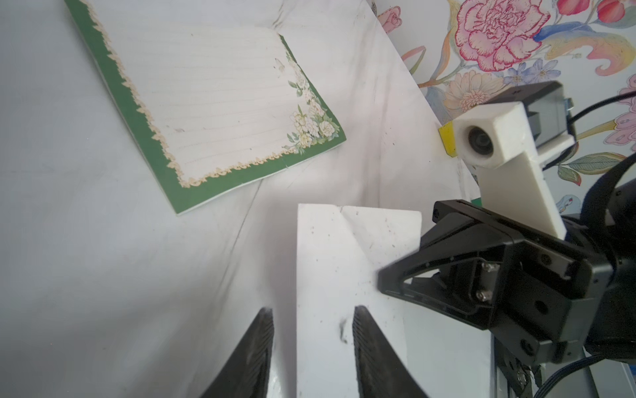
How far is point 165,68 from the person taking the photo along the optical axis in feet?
0.47

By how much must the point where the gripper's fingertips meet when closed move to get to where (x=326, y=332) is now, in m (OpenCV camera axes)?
(0.007, 0.027, 0.038)

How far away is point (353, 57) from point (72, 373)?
0.39 meters

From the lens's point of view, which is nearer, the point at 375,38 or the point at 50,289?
the point at 50,289

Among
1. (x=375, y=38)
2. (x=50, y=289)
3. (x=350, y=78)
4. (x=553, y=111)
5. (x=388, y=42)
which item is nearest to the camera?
(x=50, y=289)

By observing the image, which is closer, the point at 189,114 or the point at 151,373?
the point at 151,373

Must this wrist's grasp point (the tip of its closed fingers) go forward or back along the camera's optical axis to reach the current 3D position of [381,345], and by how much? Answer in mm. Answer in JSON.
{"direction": "back", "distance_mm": 23}

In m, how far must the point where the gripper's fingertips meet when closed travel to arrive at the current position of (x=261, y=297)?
0.05

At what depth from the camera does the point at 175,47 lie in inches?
6.04

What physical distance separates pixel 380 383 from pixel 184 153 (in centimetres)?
13.8

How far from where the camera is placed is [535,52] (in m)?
0.43

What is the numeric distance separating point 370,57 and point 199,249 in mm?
390

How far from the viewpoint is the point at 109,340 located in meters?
0.09

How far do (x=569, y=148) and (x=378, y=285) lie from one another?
12.7 cm

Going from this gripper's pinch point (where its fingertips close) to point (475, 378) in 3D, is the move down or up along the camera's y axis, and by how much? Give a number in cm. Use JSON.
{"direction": "down", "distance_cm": 13.2}

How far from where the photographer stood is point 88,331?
0.09 meters

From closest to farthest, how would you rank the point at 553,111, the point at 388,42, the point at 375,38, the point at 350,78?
1. the point at 553,111
2. the point at 350,78
3. the point at 375,38
4. the point at 388,42

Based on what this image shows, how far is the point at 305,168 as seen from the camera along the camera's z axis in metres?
0.19

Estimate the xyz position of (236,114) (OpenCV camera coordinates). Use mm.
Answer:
(-58, -54, 165)

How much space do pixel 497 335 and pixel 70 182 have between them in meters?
0.25

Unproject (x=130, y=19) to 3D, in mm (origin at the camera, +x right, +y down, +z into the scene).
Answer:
(-117, -103, 141)

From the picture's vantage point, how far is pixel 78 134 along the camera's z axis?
105mm

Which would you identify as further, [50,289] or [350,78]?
[350,78]

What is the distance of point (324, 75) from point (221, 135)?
166 mm

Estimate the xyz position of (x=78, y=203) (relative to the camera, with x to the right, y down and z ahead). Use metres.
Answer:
(-0.103, 0.004, 0.097)

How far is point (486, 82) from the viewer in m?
0.49

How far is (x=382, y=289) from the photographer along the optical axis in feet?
0.49
